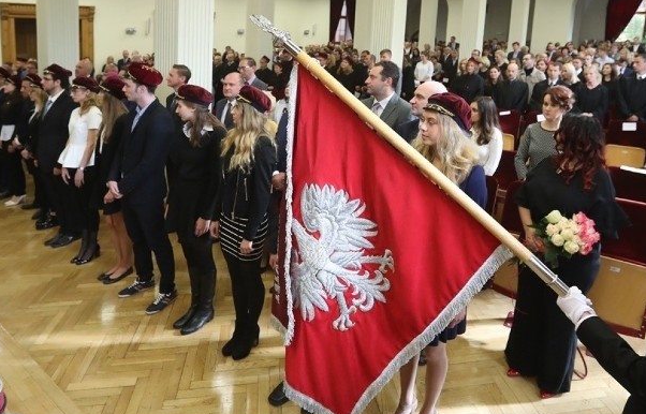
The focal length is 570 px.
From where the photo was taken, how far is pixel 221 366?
3464 mm

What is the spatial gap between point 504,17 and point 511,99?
18756 millimetres

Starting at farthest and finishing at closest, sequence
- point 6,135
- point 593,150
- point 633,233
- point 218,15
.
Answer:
1. point 218,15
2. point 6,135
3. point 633,233
4. point 593,150

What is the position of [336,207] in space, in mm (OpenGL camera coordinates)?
(48, -2, -1945)

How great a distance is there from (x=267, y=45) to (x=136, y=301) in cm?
843

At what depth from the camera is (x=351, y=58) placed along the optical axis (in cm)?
1098

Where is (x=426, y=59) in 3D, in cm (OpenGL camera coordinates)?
(232, 330, -1253)

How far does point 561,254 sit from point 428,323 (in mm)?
1314

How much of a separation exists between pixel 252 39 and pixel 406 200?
1067cm

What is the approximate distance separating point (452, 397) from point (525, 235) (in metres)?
1.03

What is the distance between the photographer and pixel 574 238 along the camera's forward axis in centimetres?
250

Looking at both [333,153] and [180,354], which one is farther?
[180,354]

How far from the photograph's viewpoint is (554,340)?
3.09m

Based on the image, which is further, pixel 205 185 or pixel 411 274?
pixel 205 185

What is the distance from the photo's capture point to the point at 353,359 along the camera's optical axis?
2.03 meters

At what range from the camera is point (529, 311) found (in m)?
3.24

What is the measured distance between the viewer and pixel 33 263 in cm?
510

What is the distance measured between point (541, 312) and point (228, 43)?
63.4ft

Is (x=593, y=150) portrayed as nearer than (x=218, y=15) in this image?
Yes

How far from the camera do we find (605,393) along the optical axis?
321 cm

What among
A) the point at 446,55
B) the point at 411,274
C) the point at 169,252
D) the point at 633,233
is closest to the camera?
the point at 411,274

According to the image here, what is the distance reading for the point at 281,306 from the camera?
230 centimetres

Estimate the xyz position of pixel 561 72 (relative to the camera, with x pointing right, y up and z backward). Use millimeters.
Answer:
(3504, 1976, -8115)
